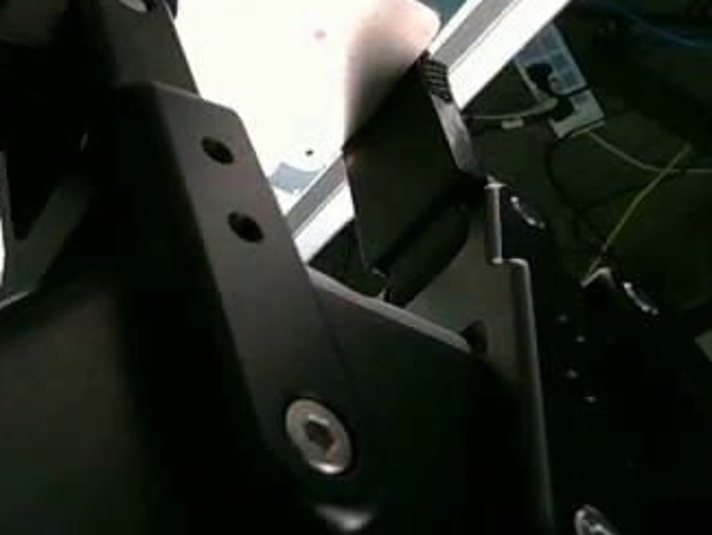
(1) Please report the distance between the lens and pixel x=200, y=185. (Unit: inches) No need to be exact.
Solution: approximately 3 inches
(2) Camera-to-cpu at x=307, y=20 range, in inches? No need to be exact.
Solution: approximately 6 inches
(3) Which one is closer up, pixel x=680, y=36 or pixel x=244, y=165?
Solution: pixel x=244, y=165
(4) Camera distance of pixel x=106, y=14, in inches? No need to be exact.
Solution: approximately 4 inches
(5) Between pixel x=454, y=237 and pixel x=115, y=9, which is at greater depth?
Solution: pixel x=454, y=237
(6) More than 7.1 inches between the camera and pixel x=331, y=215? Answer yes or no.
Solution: yes
